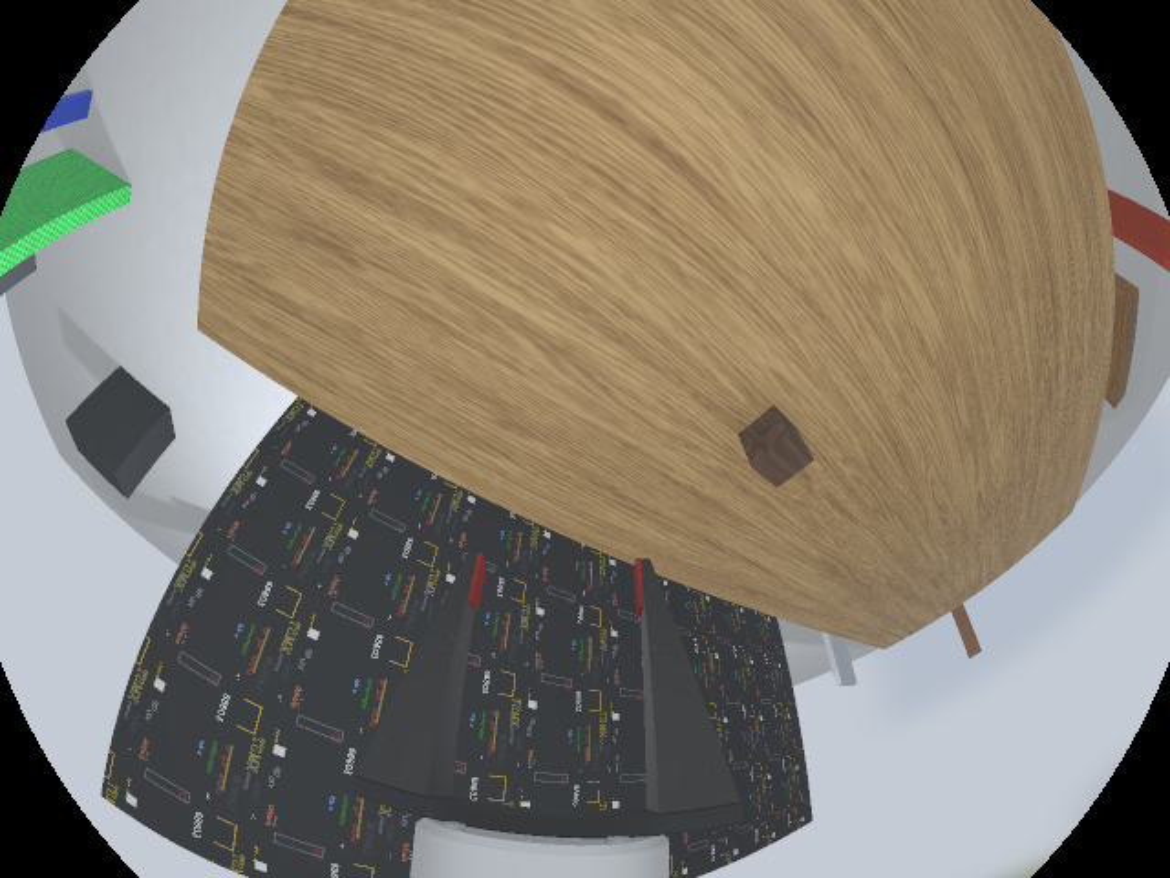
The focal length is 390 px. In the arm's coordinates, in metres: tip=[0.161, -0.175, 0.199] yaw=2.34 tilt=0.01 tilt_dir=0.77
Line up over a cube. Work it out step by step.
Cube: pixel (776, 447)
Spot straight below the gripper: (574, 360)
Error right in the image: about 0.126 m
Error up in the image: about -0.038 m
Image right, in the arm's axes = (cos(yaw), sin(yaw)) = (cos(2.34), sin(2.34)) = (-0.696, 0.718)
Image up, in the arm's axes = (-sin(yaw), cos(yaw)) = (-0.718, -0.696)
Move = error right * image right + error up * image up = 0.126 * (-0.696, 0.718) + (-0.038) * (-0.718, -0.696) = (-0.060, 0.117) m
Target = tip + move = (0.161, -0.175) + (-0.060, 0.117) = (0.101, -0.058) m
Distance to move = sqrt((-0.060)^2 + 0.117^2) = 0.131 m
Already lined up (within 0.02 m)? 0.131 >= 0.02, so no
